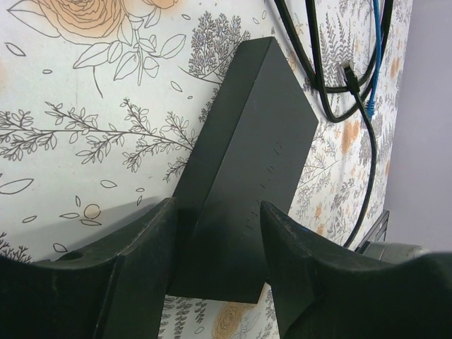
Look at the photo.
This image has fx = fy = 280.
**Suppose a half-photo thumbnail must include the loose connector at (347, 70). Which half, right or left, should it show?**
right

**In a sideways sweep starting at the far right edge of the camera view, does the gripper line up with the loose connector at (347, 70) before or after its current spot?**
before

